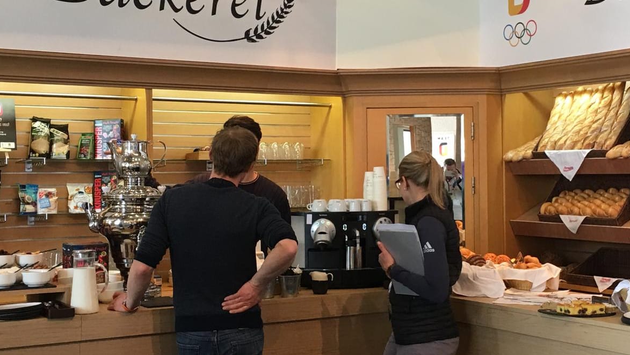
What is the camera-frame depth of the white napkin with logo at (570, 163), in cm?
622.3
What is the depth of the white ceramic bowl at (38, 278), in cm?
407.8
